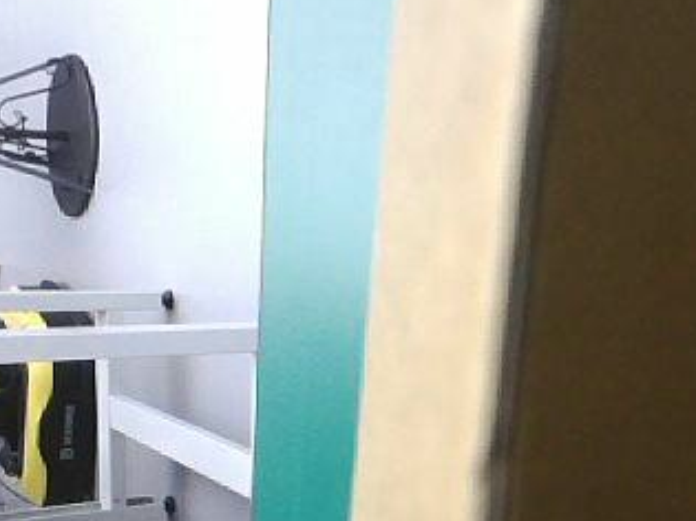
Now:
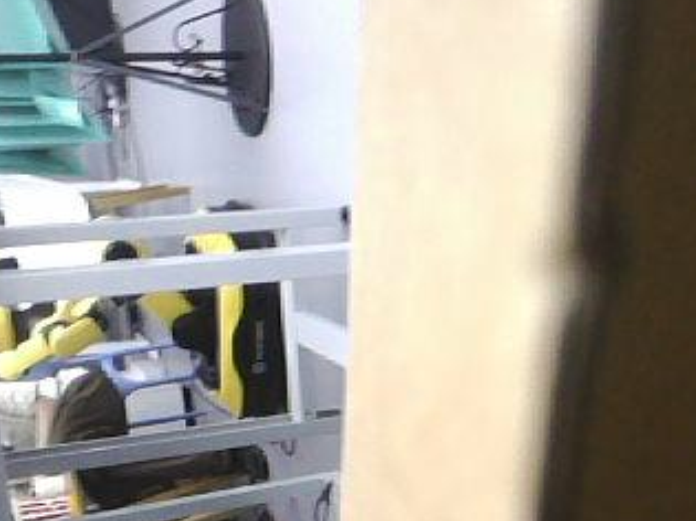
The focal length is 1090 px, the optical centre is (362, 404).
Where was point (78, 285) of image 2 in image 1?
out of view
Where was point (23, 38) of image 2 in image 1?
out of view
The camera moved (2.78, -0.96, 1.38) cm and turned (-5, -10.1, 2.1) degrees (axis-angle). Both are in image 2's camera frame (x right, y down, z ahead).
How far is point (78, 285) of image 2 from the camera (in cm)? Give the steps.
Match in image 1: out of view, so can't triangulate
Depth by eye: about 175.8 cm
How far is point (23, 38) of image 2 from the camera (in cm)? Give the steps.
Match in image 1: out of view, so can't triangulate
Depth by eye: about 353.0 cm
